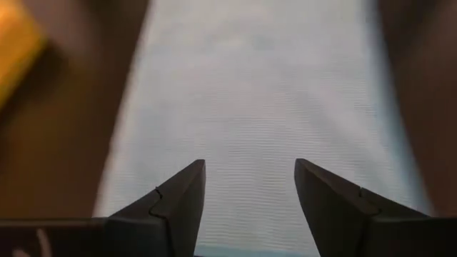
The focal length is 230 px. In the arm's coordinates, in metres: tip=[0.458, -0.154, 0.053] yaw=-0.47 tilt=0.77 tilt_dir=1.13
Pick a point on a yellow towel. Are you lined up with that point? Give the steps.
Yellow towel: at (21, 38)
Going straight down, the gripper lands at: (248, 190)
Gap right in the image ≈ -0.199 m
Gap up in the image ≈ 0.134 m
Image right, in the arm's axes = (cos(yaw), sin(yaw)) = (cos(-0.47), sin(-0.47)) = (0.892, -0.453)
Image up, in the arm's axes = (-sin(yaw), cos(yaw)) = (0.453, 0.892)
Move = gap right × image right + gap up × image up = -0.199 × (0.892, -0.453) + 0.134 × (0.453, 0.892) = (-0.117, 0.210) m
Goal = tip + move = (0.458, -0.154) + (-0.117, 0.210) = (0.341, 0.056) m
Length of the move = √((-0.117)² + 0.210²) = 0.240 m
Lined up (within 0.02 m)? 0.240 ≥ 0.02, so no
